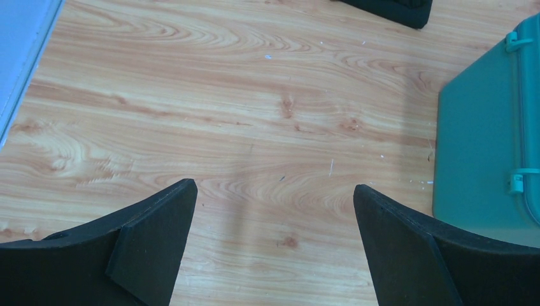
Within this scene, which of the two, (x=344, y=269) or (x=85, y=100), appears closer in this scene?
(x=344, y=269)

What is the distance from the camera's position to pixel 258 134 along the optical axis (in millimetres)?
349

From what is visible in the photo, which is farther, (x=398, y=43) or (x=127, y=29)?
(x=398, y=43)

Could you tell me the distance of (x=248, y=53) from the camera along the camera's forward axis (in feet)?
1.25

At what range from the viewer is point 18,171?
0.31 metres

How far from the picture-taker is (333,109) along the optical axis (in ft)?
1.21

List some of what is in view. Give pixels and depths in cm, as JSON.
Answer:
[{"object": "wooden table", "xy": [255, 127], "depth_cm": 35.2}]

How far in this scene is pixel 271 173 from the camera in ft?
1.11

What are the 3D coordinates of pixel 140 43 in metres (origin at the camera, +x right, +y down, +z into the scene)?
(-0.182, -0.152, 0.368)

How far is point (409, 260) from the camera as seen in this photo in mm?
87

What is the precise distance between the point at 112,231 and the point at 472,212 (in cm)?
32.5

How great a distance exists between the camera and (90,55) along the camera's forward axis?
356 millimetres

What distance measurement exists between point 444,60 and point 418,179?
0.645 feet

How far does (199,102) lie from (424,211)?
0.32 m

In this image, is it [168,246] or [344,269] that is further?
[344,269]

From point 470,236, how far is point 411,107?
343 mm

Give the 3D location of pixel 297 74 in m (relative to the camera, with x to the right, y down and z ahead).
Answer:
(0.031, -0.111, 0.379)

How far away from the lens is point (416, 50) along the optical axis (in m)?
0.41
